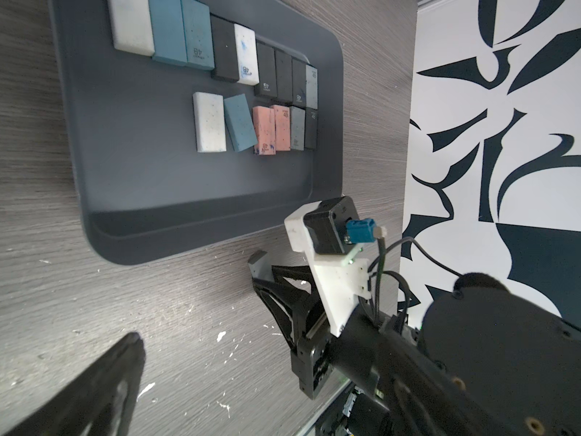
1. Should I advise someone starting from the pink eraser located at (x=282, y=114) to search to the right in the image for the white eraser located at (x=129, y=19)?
no
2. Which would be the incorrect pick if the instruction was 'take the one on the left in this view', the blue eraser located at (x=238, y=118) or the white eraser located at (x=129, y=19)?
the blue eraser
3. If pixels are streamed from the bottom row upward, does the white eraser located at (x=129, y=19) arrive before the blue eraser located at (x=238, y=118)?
no
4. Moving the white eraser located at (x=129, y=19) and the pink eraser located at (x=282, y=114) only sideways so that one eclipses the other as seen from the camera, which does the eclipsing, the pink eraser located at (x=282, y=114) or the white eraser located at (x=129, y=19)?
the white eraser
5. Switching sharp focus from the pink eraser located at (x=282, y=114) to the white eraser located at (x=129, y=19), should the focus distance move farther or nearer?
nearer
